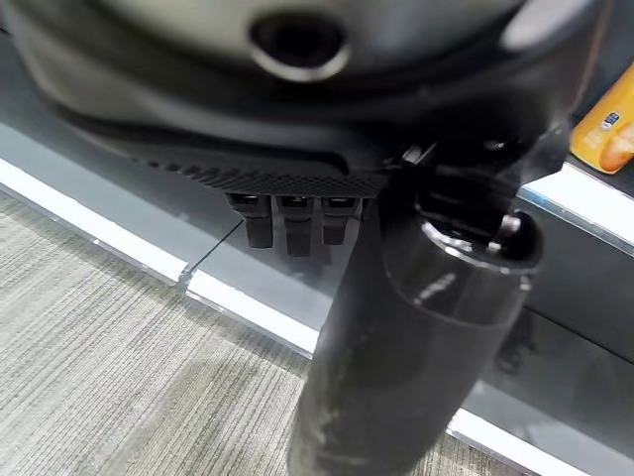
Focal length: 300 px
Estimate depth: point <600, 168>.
30.6 centimeters

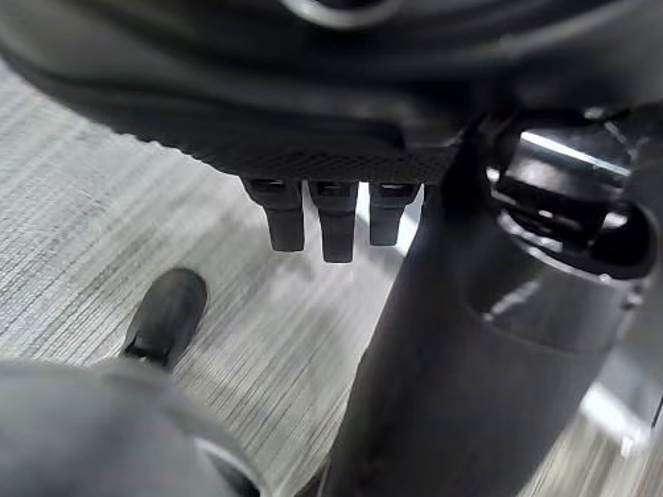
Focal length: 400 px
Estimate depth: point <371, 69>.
5.1 centimeters

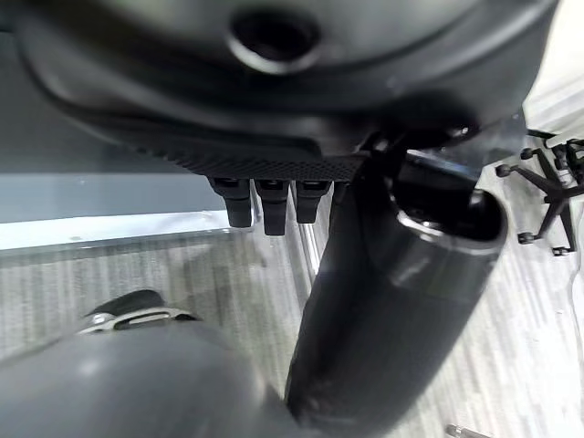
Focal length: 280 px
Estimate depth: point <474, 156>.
5.9 centimeters

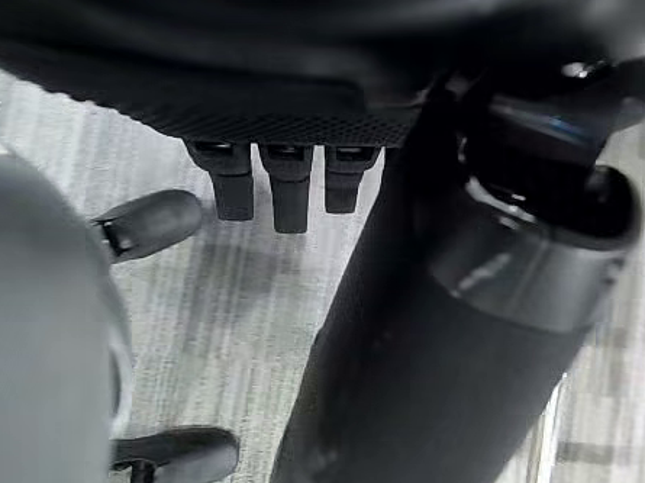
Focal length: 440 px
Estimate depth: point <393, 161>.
6.6 centimeters

